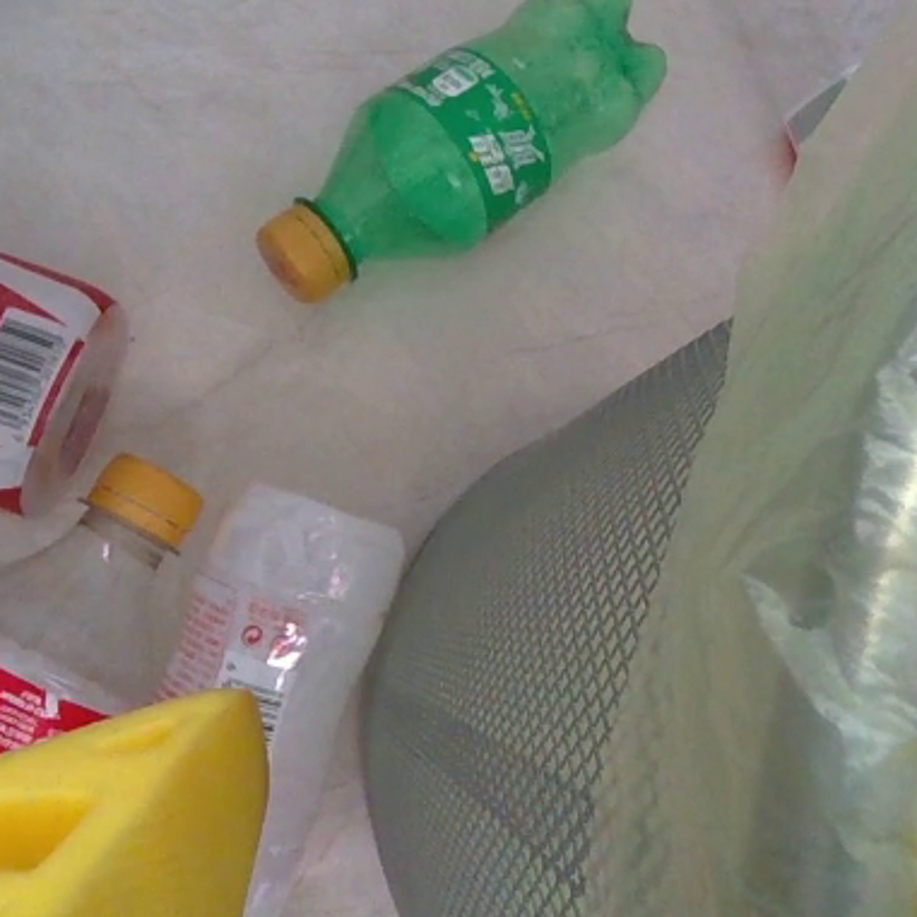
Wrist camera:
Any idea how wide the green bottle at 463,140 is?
5.6 centimeters.
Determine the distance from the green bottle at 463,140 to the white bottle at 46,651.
19.1 centimeters.
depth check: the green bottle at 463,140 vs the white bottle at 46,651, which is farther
The green bottle.
